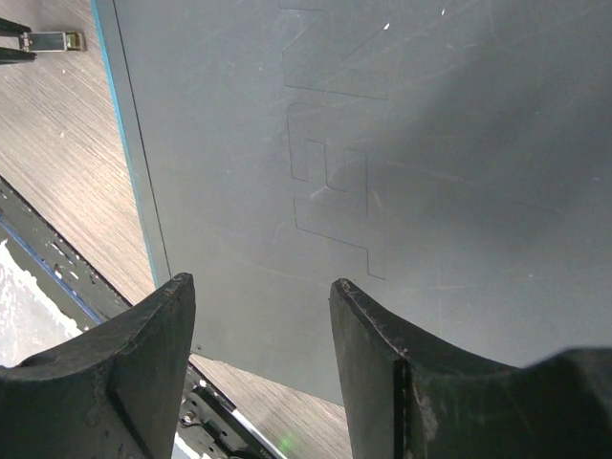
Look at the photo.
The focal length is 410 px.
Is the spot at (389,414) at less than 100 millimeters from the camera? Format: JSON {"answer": true}
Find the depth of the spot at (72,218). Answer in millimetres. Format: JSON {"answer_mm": 390}
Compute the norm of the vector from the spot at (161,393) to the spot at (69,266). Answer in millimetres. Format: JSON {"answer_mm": 393}
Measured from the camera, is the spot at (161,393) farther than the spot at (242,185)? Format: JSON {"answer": false}
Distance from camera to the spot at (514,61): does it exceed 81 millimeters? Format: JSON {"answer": true}
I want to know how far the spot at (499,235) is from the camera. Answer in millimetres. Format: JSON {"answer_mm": 170}
